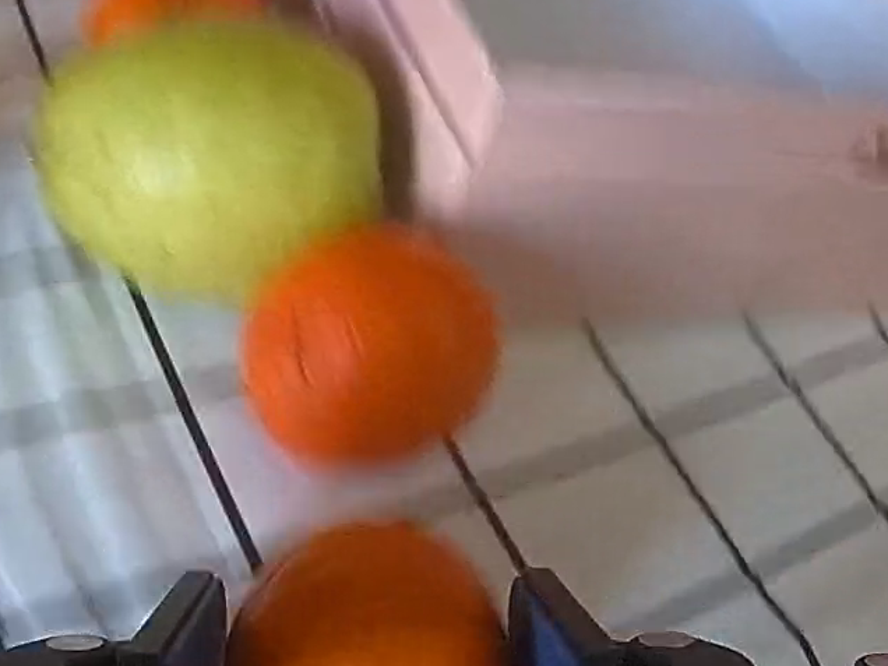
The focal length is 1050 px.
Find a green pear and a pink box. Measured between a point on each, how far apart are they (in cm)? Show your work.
Green pear: at (201, 151), depth ≈ 18.0 cm
Pink box: at (698, 101), depth ≈ 19.1 cm
Difference in the image plane ≈ 9.4 cm
Depth difference = 19.1 - 18.0 = 1.1 cm
Straight-line distance = √(difference in the image plane² + depth difference²) = √(9.4² + 1.1²) = 9.5 cm
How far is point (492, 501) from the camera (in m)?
0.203
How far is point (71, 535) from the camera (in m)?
0.178
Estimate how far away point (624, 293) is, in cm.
23.2
